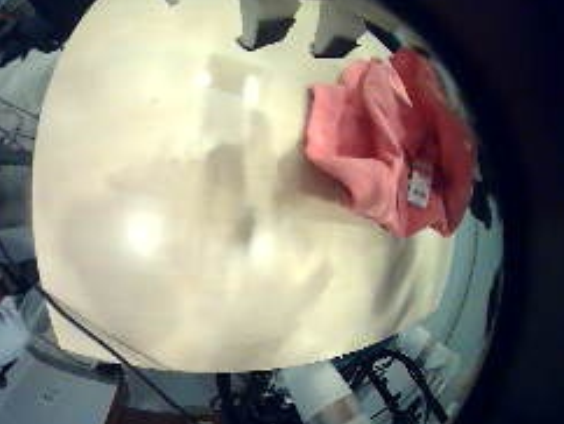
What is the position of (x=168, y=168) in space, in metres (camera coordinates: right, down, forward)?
(-0.092, -0.042, 0.130)

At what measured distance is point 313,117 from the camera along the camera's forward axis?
191 mm

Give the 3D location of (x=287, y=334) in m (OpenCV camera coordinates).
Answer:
(0.022, 0.154, 0.205)

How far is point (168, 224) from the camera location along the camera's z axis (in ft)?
0.429

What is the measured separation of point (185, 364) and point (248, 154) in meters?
0.256

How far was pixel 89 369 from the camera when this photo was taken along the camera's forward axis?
1.312 ft

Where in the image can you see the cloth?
(388, 138)

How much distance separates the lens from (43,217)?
6.1 cm

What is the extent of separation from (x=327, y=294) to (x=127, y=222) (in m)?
0.248

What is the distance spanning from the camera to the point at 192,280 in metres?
0.143

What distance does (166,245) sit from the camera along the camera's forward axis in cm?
13.0

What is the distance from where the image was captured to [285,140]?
0.182m

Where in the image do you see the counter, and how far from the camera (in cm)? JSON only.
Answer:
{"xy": [189, 196], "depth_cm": 13.9}

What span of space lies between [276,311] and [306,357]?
12.7cm

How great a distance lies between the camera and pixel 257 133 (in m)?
0.167

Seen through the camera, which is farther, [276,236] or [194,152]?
[276,236]

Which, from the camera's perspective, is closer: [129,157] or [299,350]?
[129,157]

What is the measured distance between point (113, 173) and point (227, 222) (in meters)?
0.117

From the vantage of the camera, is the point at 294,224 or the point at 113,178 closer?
the point at 113,178
